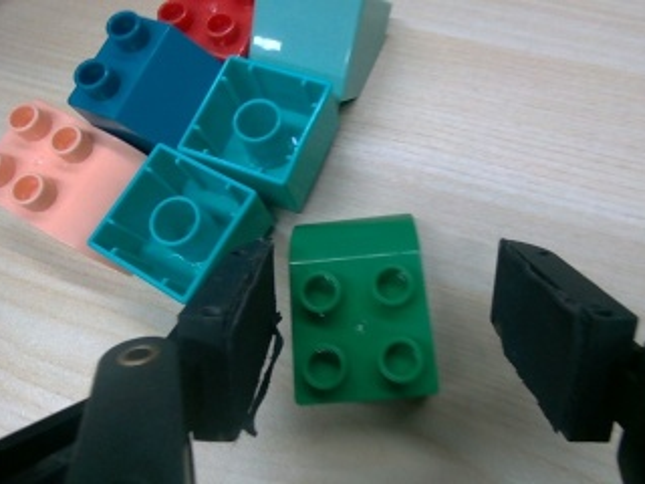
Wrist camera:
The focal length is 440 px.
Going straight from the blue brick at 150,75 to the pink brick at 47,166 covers 4 cm.
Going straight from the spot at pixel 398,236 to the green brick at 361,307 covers 2 cm.
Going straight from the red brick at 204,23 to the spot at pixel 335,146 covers 5 cm.
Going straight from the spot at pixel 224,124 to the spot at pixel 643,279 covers 12 cm.
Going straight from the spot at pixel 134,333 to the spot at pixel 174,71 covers 7 cm.
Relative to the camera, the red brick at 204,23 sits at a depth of 13 cm.
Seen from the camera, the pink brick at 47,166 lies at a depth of 12 cm.
